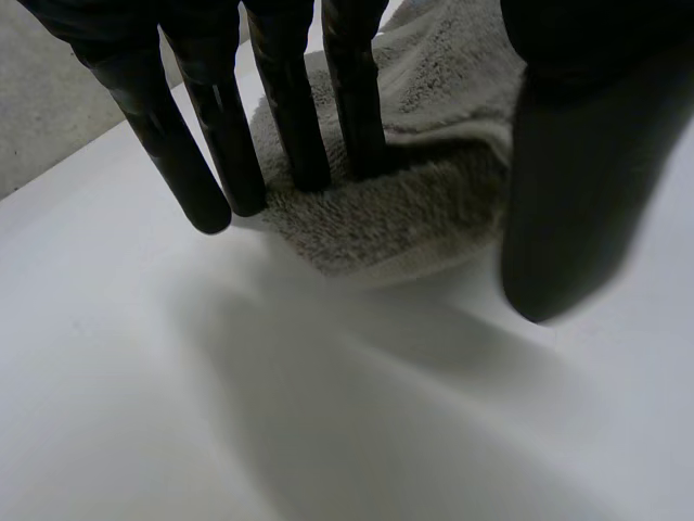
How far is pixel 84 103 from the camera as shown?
1.707 ft

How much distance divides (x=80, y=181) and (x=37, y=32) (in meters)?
0.183

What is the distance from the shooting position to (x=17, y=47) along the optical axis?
465mm

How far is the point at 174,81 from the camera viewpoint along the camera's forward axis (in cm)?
57.5

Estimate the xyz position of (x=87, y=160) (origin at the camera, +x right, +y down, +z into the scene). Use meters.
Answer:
(-0.302, -0.120, 0.489)

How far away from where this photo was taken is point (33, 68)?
479 millimetres

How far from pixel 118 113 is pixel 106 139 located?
0.159ft

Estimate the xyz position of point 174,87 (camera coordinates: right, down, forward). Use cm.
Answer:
(-23.7, -24.1, 57.6)

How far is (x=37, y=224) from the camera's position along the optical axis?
1.366ft

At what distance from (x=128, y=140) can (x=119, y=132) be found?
4.4 cm

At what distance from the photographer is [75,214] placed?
40.1cm

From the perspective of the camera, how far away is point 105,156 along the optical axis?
0.478 metres

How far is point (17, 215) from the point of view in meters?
0.447

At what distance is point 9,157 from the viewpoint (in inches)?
19.25

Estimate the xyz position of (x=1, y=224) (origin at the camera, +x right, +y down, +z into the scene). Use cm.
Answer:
(-36.7, -4.2, 44.6)

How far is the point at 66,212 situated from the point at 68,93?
192mm

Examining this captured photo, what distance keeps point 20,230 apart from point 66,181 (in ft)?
0.247
